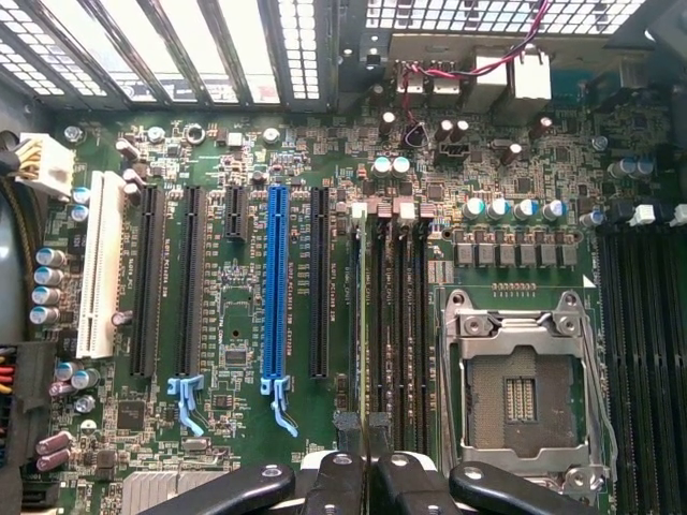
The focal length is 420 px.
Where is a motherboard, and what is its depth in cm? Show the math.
Pixel: (268, 278)
Endpoints: (41, 307), (601, 305)
Apparent size = √((601 - 41)² + (307 - 305)²) = 560 px
True size ≈ 27.1 cm
Distance from the camera = focal length · true size / apparent size = 420 · 27.1 / 560 = 20.3 cm
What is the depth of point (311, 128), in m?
0.22
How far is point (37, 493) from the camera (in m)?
0.19
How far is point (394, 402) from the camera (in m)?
0.20
